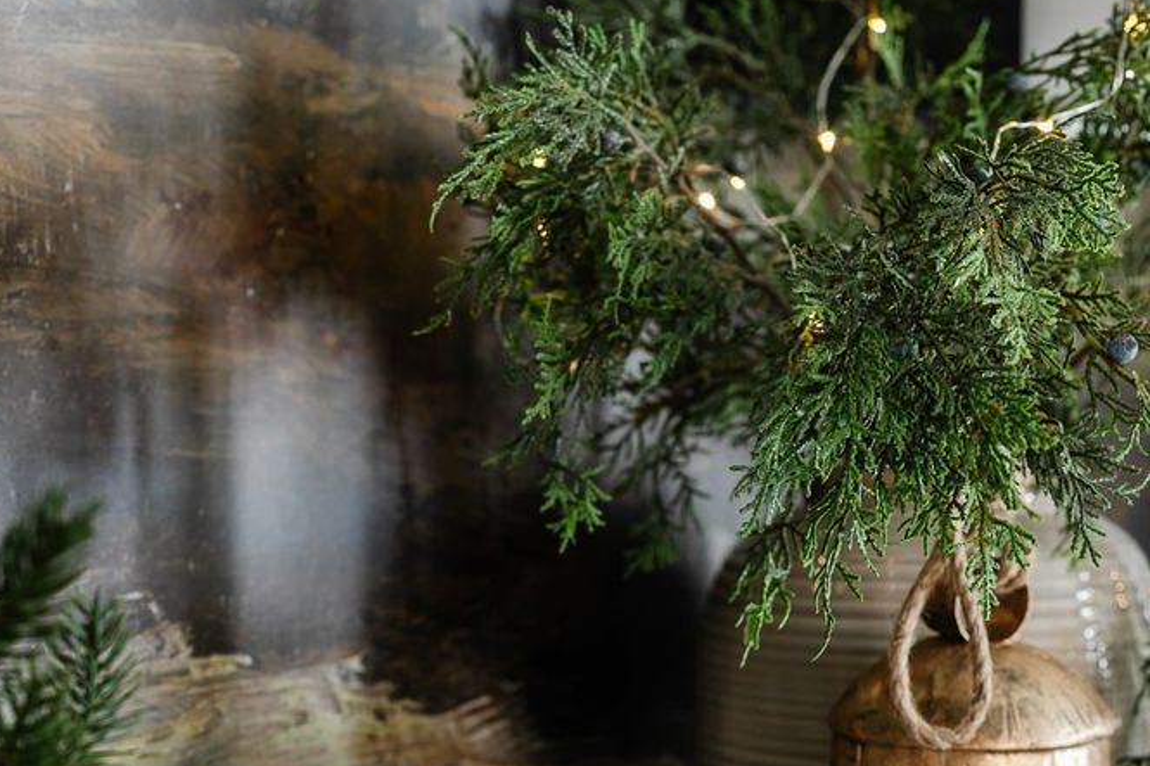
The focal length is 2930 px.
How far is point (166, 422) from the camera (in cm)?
118.7
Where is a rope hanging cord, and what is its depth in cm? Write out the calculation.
Location: (976, 654)
Endpoints: (941, 753), (958, 538)
Apparent size = √((958 − 941)² + (753 − 538)²) = 216 px
Actual size ≈ 8.4 cm
Distance from the camera = focal length × actual size / apparent size = 2930 × 8.4 / 216 = 113.9 cm
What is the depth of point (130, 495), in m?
1.177
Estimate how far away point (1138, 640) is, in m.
1.299
